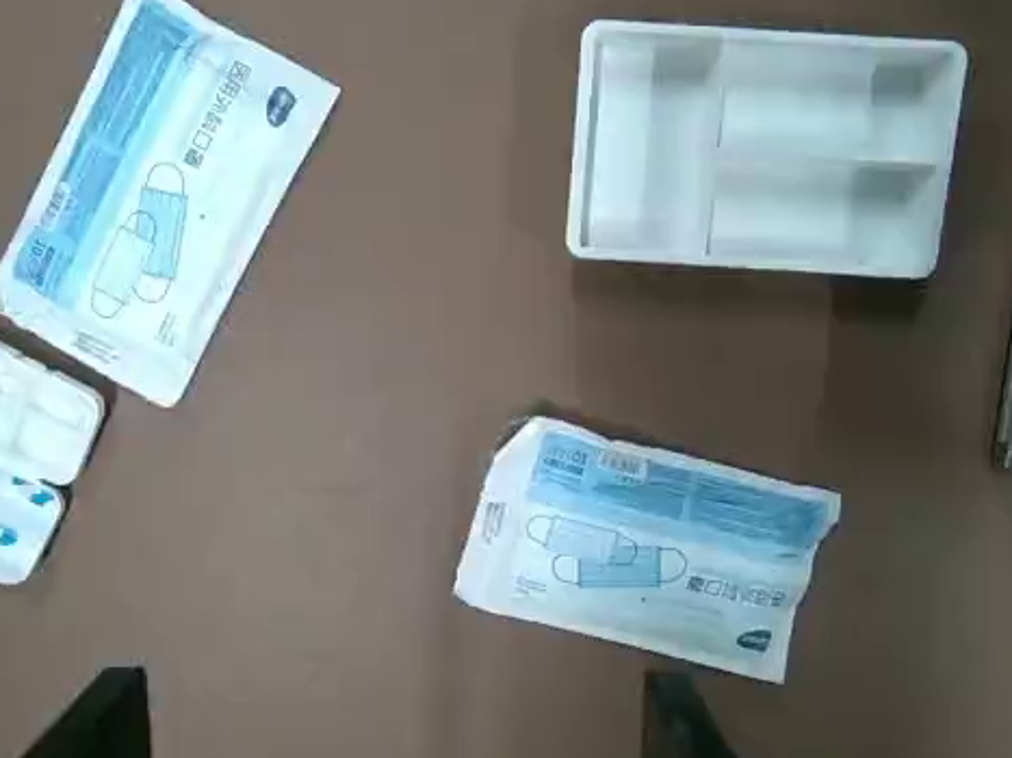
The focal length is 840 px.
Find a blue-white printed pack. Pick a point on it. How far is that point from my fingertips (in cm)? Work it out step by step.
Where the fingertips would meet: pixel (401, 683), depth ≈ 15.6 cm
Blue-white printed pack: pixel (193, 126), depth ≈ 54.9 cm
Ahead = object depth − fingertip depth = 54.9 − 15.6 = 39.3 cm
Right of the fingertips ≈ -15.7 cm
Down from the fingertips ≈ -23.7 cm
Total distance = √(ahead² + right² + down²) = √(39.3² + (-15.7)² + (-23.7)²) = 48.5 cm
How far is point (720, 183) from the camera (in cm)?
55.6
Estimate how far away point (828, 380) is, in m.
0.576
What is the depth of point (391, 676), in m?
0.617
